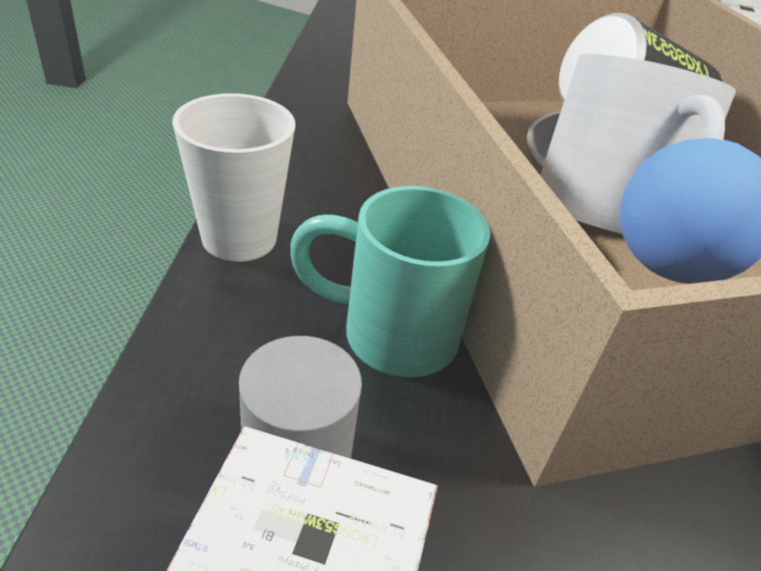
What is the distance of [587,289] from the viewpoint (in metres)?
0.257

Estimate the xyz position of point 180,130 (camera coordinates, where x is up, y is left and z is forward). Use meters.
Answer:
(0.086, 0.111, 0.361)

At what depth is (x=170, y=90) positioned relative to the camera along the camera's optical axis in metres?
2.328

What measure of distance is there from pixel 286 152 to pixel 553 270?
0.578ft

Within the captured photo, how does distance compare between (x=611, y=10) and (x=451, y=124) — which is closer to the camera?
(x=451, y=124)

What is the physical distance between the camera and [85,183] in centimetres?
185.6

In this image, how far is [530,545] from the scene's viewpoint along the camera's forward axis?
0.293 m

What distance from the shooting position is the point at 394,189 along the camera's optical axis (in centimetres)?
35.0

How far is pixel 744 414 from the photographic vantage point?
0.324 meters

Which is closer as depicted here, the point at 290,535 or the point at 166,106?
the point at 290,535

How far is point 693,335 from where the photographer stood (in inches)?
10.26

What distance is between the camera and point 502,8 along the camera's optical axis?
56.4 cm

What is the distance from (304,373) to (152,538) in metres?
0.095

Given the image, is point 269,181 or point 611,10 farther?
point 611,10

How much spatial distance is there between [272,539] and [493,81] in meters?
0.506

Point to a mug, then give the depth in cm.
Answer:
[625, 128], 35.4 cm

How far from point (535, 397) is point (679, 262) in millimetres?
88

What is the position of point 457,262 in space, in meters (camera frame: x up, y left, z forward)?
(0.011, -0.037, 0.309)
